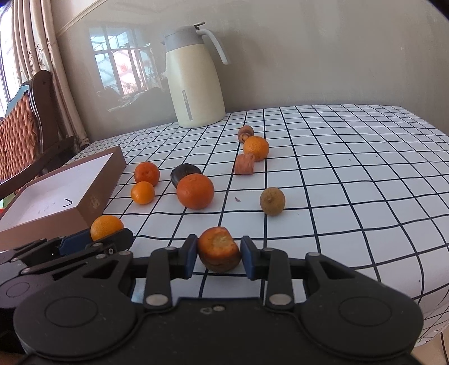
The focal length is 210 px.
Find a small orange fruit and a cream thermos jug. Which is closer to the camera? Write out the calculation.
Small orange fruit: at (254, 145), depth: about 30.0 cm
Cream thermos jug: at (194, 84), depth: about 46.2 cm
Comparison: 30.0 < 46.2
Answer: small orange fruit
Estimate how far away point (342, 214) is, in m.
0.191
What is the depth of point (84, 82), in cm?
62.6
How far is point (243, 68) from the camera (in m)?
0.535
